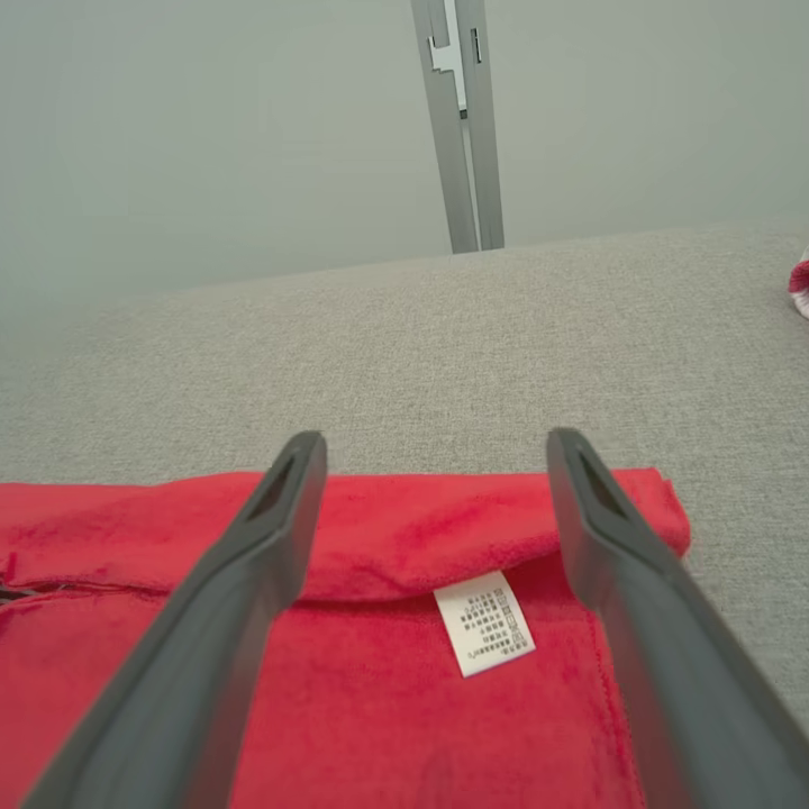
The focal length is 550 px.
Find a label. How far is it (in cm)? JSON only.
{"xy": [485, 625], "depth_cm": 18.8}
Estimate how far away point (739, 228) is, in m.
0.405
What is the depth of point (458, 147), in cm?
70.0
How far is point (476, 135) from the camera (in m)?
0.686
